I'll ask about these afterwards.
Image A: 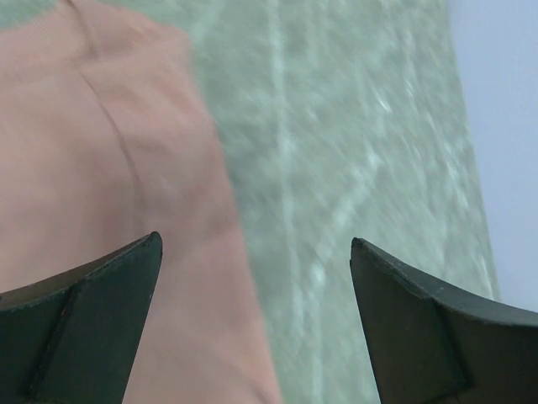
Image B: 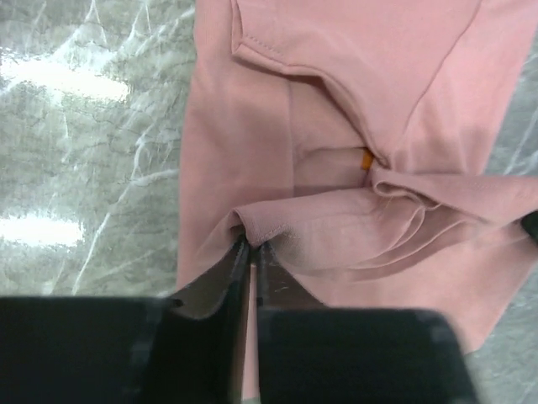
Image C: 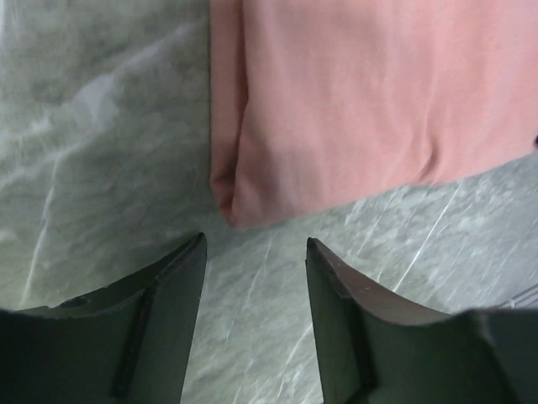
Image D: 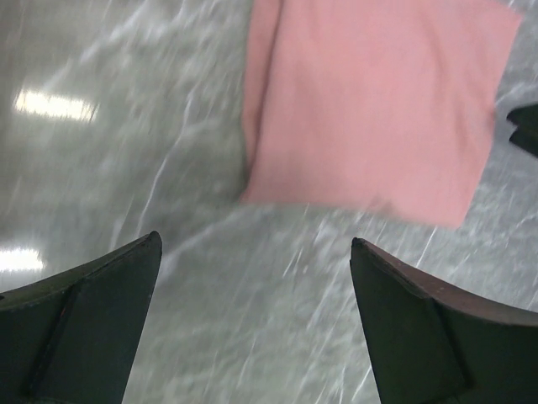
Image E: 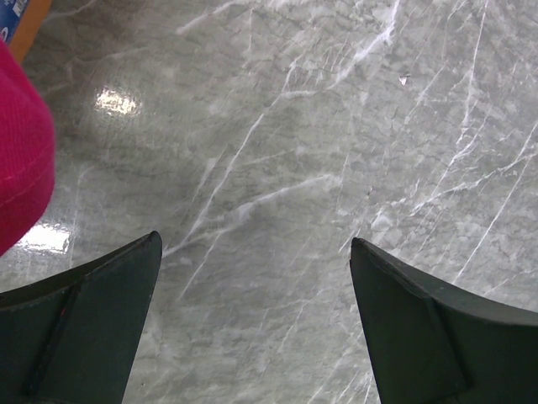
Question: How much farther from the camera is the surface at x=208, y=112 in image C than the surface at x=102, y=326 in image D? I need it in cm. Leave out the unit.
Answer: 2.9

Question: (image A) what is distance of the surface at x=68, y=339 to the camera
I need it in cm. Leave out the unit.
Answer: 8.2

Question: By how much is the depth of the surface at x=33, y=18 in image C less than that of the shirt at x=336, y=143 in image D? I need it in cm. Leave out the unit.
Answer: 17.4

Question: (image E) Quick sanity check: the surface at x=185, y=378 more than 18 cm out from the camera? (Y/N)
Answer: Y

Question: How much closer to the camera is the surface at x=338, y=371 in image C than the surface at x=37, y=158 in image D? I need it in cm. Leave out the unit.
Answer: 11.2

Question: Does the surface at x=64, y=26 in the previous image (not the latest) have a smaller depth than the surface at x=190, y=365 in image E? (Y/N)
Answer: Y

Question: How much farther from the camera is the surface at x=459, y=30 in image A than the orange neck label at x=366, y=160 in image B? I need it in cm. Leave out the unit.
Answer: 26.2

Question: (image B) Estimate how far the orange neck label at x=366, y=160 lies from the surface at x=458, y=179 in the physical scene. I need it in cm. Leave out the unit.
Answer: 5.8

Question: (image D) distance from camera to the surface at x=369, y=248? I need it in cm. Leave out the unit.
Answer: 12.5

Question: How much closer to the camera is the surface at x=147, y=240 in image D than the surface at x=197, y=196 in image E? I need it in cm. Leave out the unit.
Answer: 10.1

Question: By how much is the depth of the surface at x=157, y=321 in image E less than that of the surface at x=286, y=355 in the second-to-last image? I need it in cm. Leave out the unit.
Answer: 6.0

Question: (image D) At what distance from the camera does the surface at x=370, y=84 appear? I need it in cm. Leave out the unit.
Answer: 26.9

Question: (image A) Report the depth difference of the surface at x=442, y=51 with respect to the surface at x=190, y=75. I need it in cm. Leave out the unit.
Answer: 22.5

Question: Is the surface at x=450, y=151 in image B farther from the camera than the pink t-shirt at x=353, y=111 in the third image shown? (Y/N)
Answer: Y

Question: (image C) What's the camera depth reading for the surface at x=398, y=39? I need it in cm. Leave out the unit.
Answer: 13.8

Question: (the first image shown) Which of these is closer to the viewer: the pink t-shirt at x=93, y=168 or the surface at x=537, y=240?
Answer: pink t-shirt at x=93, y=168

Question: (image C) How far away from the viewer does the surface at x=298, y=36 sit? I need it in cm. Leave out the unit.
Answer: 11.8

